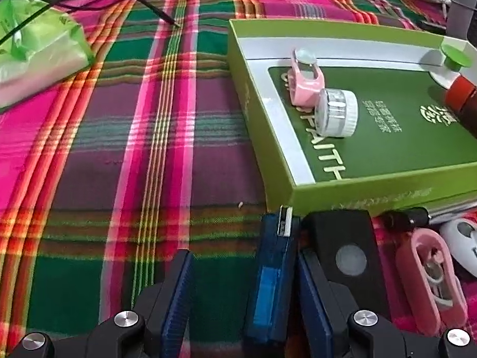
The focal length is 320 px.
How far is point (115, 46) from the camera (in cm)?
24.0
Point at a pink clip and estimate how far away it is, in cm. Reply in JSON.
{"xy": [433, 289], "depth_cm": 11.6}
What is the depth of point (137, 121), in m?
0.185
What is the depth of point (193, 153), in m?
0.169
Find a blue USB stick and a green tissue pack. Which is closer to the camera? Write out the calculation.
Blue USB stick: pixel (269, 298), depth ≈ 10.7 cm
Green tissue pack: pixel (49, 49), depth ≈ 18.0 cm
Compare the depths: 10.7 < 18.0
Closer to the camera: blue USB stick
